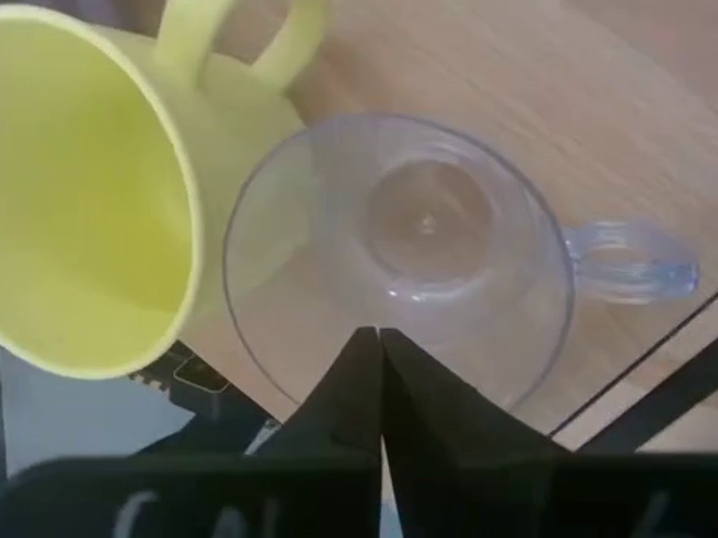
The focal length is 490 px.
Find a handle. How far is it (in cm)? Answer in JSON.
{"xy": [631, 283], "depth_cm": 16.6}
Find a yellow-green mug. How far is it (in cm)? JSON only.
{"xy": [90, 132], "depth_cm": 14.6}
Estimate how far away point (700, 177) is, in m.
0.152
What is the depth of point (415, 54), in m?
0.166
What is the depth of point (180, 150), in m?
0.098
